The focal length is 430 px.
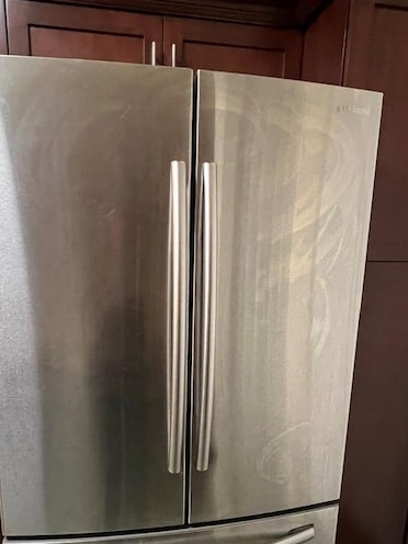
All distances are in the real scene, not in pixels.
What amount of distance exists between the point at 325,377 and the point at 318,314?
0.18 metres

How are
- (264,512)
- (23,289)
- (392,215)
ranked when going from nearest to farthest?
1. (23,289)
2. (264,512)
3. (392,215)

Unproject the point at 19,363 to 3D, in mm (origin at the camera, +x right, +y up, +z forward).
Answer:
(-428, -214, 965)

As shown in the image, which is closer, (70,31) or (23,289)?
(23,289)

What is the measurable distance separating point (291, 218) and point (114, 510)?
86cm

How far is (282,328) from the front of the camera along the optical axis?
3.59ft

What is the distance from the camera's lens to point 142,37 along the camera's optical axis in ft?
5.06

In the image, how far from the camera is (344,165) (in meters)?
1.11

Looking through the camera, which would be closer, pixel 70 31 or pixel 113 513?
pixel 113 513

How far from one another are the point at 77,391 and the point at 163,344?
0.77 feet

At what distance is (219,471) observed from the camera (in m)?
1.10

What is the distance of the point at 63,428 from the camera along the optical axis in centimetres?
100

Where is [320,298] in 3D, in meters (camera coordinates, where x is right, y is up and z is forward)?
(0.30, -0.07, 1.12)

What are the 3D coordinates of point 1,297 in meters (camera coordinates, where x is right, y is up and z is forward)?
(-0.45, -0.06, 0.94)

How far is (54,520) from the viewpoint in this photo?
102 centimetres

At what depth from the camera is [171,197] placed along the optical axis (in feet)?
3.22

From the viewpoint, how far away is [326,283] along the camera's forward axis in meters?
1.12

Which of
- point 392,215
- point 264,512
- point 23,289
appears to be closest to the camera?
point 23,289

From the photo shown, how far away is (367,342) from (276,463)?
557mm

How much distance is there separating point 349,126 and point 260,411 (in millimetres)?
738

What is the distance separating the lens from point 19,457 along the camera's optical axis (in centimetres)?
99

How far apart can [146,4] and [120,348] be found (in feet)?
3.83
